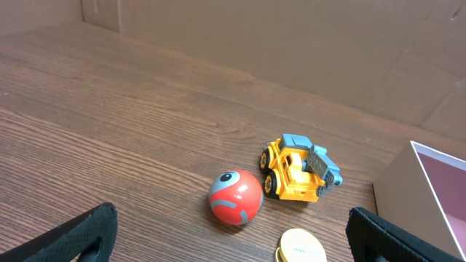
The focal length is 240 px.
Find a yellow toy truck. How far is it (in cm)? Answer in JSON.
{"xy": [300, 169], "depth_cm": 27.7}
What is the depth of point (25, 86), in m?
0.363
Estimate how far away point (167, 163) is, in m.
0.311
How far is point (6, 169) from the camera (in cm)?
25.1
